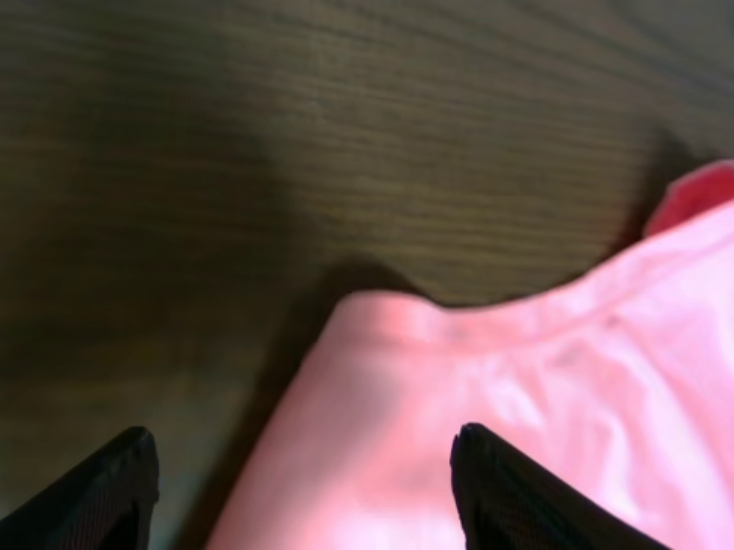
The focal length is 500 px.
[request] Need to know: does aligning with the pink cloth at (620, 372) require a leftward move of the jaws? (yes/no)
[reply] no
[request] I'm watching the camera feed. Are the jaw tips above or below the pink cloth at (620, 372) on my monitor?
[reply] The jaw tips appear below the pink cloth at (620, 372) in the picture.
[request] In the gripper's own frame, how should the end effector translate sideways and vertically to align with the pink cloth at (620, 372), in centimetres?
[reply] Move the gripper 13.2 cm right and 5.5 cm down.
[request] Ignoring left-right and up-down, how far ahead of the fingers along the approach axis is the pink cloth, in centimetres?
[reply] That'd be 9.8 cm.
